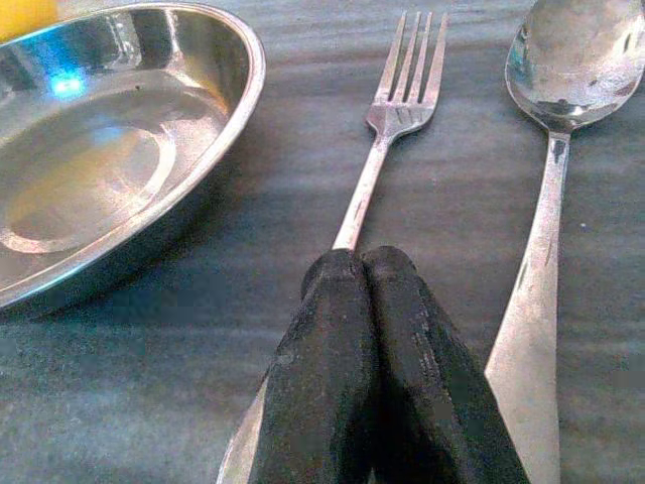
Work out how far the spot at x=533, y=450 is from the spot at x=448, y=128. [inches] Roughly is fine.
4
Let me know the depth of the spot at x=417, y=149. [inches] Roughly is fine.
5
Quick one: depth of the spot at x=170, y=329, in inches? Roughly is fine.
4
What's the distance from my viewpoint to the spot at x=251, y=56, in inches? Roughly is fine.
5
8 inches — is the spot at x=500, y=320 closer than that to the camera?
yes
